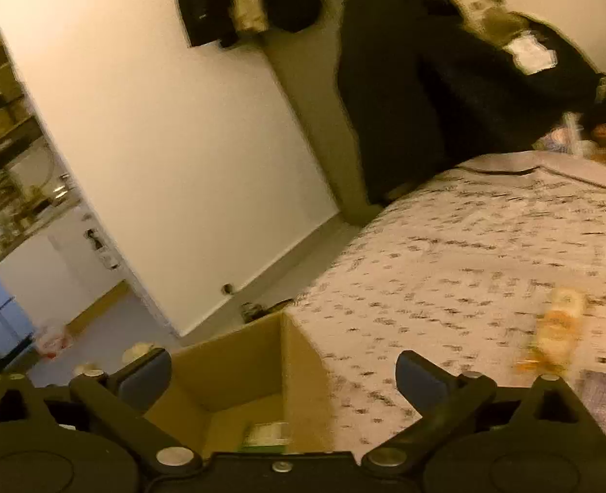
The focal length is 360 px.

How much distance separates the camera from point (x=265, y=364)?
34.0 cm.
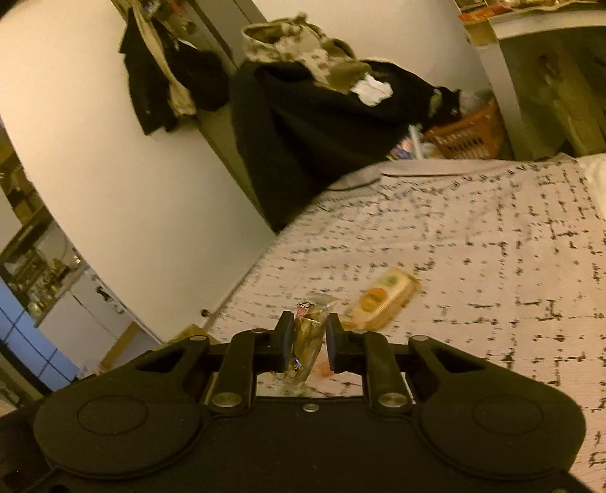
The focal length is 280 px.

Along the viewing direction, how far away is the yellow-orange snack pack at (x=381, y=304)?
It's about 28.3 cm away.
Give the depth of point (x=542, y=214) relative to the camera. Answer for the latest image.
It's roughly 23.8 cm from the lens.
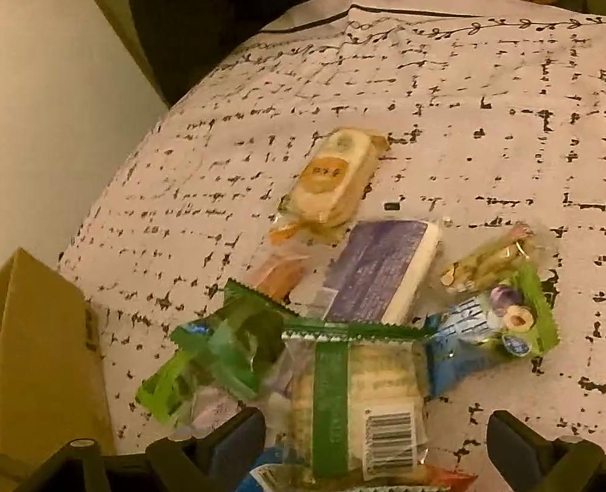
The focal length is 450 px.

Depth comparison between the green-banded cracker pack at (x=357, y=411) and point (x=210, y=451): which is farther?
The green-banded cracker pack at (x=357, y=411) is more distant.
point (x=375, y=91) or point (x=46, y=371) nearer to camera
It looks like point (x=46, y=371) is nearer.
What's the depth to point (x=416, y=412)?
Looks like 13.5 cm.
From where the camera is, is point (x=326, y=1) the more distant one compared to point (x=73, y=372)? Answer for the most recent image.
Yep
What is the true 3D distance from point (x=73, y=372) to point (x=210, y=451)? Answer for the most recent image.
Just about 21.8 cm.
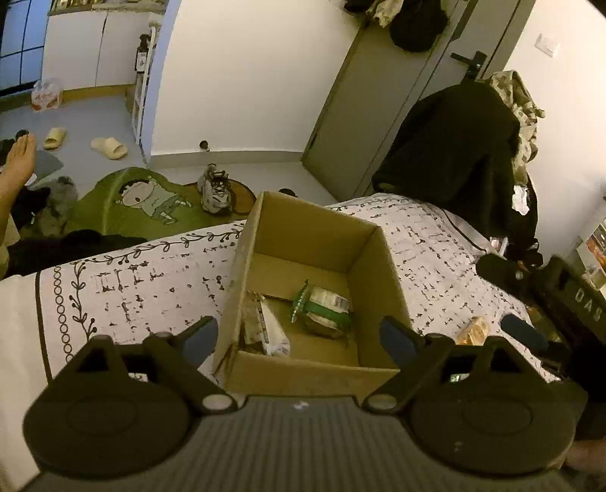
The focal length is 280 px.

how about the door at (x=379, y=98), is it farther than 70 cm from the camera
Yep
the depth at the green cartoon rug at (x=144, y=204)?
94.7 cm, roughly.
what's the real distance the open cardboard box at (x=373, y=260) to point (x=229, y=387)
I get 21.3 cm.
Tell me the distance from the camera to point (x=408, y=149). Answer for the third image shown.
Around 28.7 cm.
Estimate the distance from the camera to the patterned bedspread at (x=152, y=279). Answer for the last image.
I'd estimate 28.0 cm.
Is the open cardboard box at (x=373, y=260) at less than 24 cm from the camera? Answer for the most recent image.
Nope
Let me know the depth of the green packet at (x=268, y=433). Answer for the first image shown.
Close to 28.2 cm.
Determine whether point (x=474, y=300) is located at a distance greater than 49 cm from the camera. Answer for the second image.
Nope
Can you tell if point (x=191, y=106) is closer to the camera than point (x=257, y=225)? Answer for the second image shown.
Yep
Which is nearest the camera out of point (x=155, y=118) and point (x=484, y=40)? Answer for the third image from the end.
Point (x=484, y=40) is nearer the lens.
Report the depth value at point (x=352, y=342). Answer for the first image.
Approximately 37.9 cm.
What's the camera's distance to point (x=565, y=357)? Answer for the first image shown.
I'd estimate 21.8 cm.
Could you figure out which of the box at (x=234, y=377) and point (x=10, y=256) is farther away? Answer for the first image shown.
It would be point (x=10, y=256).
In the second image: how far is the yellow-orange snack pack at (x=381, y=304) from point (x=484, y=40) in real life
Roughly 37.4 cm in a straight line.
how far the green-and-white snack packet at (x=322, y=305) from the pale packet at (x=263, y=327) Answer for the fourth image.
They're about 9.3 cm apart.
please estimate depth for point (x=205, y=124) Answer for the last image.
Estimated at 113.2 cm.
